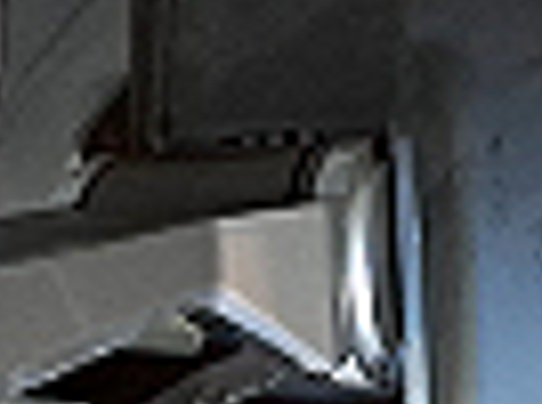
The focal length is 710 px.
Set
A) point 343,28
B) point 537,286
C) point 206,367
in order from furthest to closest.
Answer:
1. point 343,28
2. point 537,286
3. point 206,367

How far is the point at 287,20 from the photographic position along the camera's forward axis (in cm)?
46.4

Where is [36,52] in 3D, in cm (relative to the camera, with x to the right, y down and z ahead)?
(-16.8, -10.8, 51.0)

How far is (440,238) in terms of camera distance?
15.25 inches

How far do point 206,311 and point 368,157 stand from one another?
0.135m

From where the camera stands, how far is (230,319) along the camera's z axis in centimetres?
26.8

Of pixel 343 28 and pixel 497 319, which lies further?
pixel 343 28

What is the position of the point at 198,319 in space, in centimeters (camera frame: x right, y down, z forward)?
(-2.7, 4.3, 27.1)

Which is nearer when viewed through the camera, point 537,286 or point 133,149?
point 537,286

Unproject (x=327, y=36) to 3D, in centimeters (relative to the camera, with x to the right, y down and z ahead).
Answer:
(3.7, -10.8, 45.1)

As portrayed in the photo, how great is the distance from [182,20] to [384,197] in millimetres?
226

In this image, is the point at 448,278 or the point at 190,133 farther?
the point at 190,133

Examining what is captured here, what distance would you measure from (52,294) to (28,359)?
16 millimetres

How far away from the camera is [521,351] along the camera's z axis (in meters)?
0.371

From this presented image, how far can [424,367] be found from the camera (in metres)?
0.369

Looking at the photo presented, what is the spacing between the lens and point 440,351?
386 mm

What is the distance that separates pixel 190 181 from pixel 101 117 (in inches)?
5.85

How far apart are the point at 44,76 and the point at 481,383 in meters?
0.353

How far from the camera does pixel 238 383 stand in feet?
0.905

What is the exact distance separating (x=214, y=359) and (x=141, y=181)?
13.6cm

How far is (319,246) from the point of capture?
305mm

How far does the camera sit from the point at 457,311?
383mm

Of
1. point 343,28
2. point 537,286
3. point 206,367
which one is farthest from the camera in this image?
point 343,28
